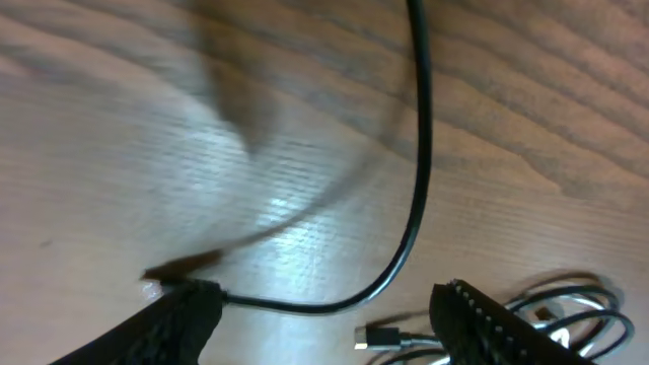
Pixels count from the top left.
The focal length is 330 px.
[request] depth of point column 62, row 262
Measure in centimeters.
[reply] 15.0
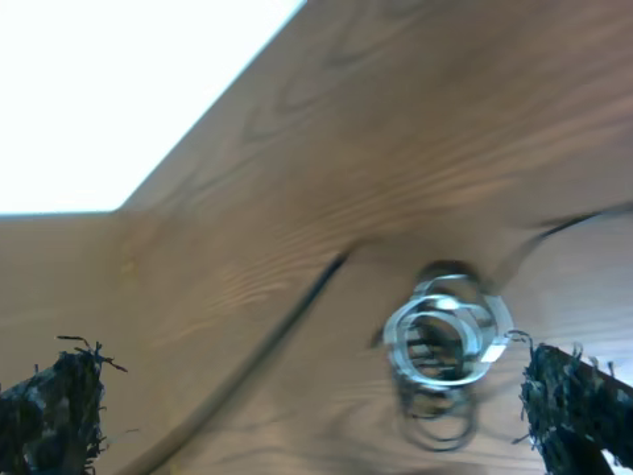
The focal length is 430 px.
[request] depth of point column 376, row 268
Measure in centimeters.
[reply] 54.5
